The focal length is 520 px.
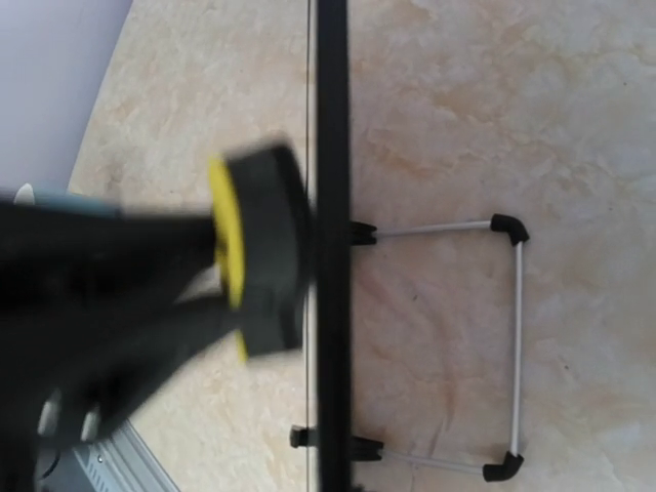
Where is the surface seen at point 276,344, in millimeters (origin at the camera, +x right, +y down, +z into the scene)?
(-14, 30, 156)

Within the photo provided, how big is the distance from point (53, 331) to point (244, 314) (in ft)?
0.161

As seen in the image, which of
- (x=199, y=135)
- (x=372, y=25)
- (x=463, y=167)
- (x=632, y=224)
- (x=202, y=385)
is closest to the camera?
(x=632, y=224)

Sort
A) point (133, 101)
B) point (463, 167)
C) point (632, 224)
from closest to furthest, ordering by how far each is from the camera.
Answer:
point (632, 224) < point (463, 167) < point (133, 101)

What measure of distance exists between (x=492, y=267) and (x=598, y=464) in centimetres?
13.2

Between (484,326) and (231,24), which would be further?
(231,24)

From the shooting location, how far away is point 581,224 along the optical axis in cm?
28.2

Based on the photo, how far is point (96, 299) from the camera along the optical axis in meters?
0.126

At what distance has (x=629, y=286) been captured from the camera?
0.262m

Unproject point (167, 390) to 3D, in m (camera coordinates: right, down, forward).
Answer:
(-0.158, 0.146, 0.510)

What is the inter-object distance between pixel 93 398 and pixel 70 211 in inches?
2.18

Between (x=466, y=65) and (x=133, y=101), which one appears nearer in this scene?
(x=466, y=65)

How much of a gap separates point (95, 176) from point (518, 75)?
1.791ft

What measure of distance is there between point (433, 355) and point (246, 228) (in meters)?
0.245

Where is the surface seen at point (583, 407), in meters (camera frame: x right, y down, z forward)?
(0.147, 0.091, 0.270)

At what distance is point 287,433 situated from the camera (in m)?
0.404

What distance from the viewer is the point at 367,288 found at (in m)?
0.372

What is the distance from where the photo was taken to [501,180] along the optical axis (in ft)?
1.036

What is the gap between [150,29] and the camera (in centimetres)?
61.1

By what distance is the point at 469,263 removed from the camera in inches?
12.76

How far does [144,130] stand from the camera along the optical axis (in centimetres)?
58.9

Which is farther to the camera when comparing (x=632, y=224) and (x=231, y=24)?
(x=231, y=24)

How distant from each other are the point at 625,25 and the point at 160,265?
0.296 meters
